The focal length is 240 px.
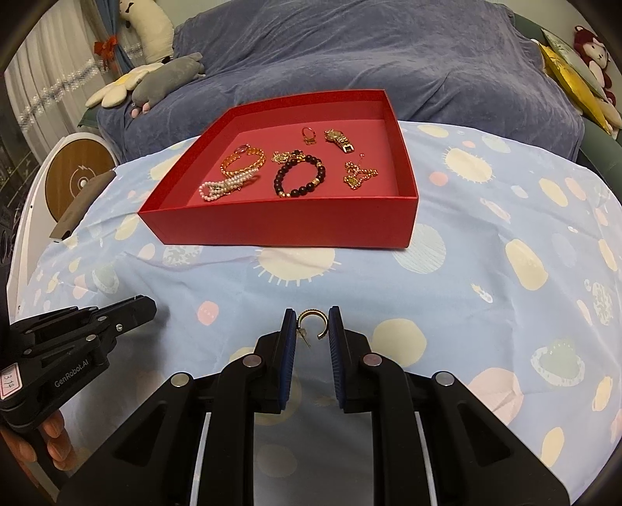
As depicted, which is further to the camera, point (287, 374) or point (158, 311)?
point (158, 311)

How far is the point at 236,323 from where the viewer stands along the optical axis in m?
0.16

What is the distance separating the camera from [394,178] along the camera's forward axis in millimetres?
216

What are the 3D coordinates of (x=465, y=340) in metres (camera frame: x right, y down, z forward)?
(0.100, 0.057, 0.124)

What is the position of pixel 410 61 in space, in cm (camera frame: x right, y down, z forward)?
(33.8, -65.1, 57.0)

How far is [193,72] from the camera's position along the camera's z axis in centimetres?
87.2

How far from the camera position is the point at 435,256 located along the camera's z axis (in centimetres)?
16.5

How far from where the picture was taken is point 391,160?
235 millimetres

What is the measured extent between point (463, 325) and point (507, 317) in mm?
39

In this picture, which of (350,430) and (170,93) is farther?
(170,93)

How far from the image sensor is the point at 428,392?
0.207 feet

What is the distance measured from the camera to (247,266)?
0.599ft

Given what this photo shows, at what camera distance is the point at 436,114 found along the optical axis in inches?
22.64

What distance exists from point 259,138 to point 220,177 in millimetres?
95

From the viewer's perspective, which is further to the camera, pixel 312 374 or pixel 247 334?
pixel 247 334

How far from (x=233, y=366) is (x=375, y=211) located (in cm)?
11.7

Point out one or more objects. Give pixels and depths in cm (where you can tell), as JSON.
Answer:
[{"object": "pearl strand", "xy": [228, 185]}, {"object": "dark bead bracelet", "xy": [299, 175]}, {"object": "cloth-covered table", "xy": [486, 273], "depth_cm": 14.6}, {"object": "gold chain bracelet", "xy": [243, 160]}, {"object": "gold hoop earring", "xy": [313, 323]}, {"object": "gold watch", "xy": [340, 139], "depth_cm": 25.9}]

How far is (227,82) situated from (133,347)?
0.94m
